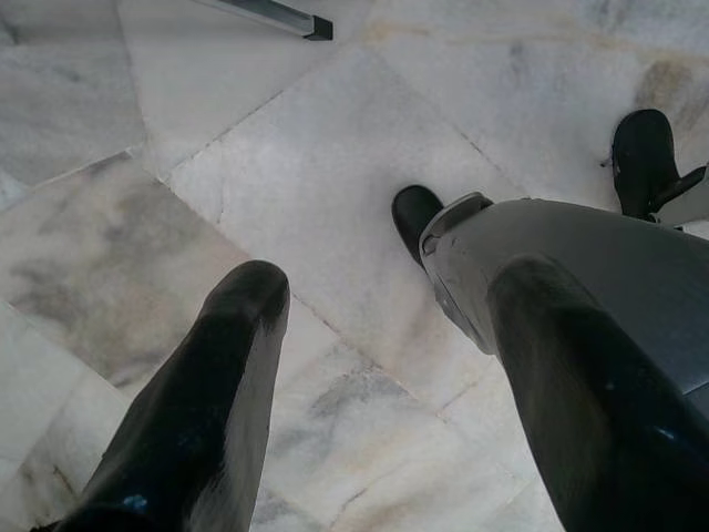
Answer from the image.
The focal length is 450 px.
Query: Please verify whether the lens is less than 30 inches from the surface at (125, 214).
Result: Yes
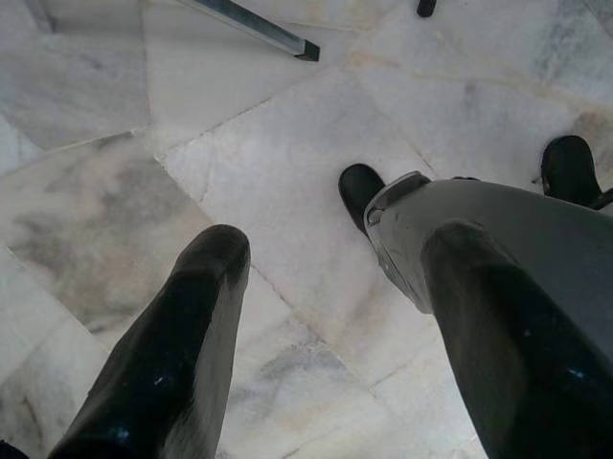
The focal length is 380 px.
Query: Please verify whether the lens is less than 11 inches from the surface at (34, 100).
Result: No
